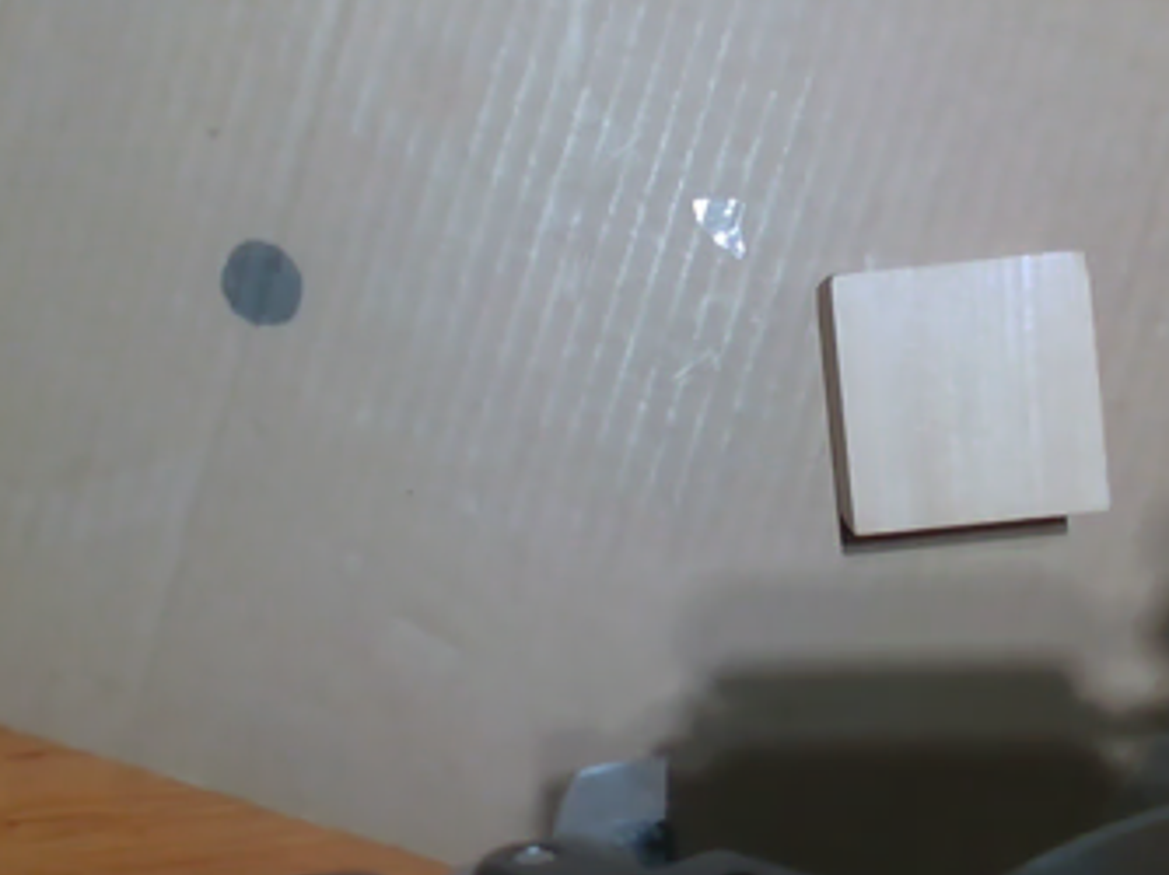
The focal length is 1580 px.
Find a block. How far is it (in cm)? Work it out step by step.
Pixel: (957, 341)
Endpoints: (831, 408), (1096, 381)
Apparent size = √((1096 − 831)² + (408 − 381)²) = 266 px
True size ≈ 6.0 cm
Distance = focal length × true size ÷ apparent size = 1580 × 6.0 ÷ 266 = 35.6 cm
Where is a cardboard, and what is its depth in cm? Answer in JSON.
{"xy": [575, 50], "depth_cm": 41.8}
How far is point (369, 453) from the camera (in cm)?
42.0
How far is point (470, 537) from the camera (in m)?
0.420
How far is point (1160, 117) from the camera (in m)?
0.418
